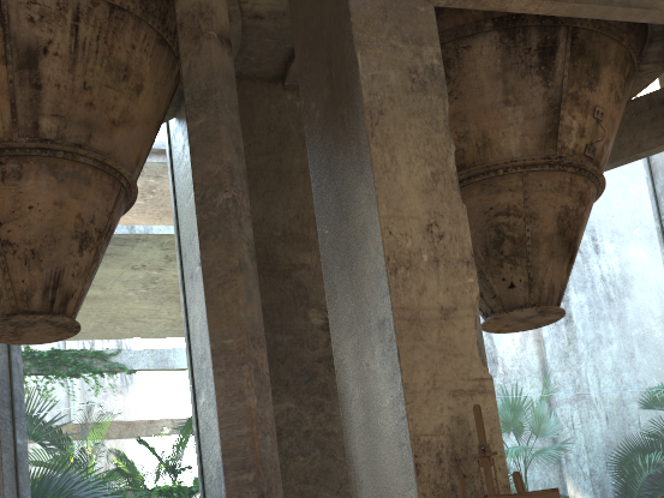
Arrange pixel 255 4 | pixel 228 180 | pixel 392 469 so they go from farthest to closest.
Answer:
pixel 255 4 > pixel 228 180 > pixel 392 469

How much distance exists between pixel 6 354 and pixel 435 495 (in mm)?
6539

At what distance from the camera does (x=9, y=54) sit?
8.35 meters

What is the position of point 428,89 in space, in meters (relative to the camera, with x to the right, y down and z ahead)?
(0.63, -1.04, 7.29)

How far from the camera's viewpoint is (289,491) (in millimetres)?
9768

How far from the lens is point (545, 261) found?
1019 centimetres

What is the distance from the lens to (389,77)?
7.22 meters

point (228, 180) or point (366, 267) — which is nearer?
point (366, 267)

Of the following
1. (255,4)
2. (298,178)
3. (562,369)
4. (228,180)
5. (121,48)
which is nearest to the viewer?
(228,180)

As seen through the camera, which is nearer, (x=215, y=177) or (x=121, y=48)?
(x=215, y=177)

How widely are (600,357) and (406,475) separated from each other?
51587 mm

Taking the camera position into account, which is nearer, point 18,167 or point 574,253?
point 18,167

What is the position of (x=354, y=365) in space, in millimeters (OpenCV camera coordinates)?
(156, 790, 7154)

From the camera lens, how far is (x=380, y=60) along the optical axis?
7247mm

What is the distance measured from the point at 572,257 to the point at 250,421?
14.1ft

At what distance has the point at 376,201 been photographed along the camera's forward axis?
22.5ft

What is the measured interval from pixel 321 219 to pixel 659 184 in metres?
8.64

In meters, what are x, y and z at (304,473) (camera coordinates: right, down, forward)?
(-0.26, 2.12, 9.83)

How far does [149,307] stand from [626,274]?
1024 inches

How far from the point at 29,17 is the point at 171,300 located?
4373cm

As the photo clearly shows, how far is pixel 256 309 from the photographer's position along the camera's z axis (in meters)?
8.00

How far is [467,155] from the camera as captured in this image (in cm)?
1012

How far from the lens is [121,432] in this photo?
50727mm
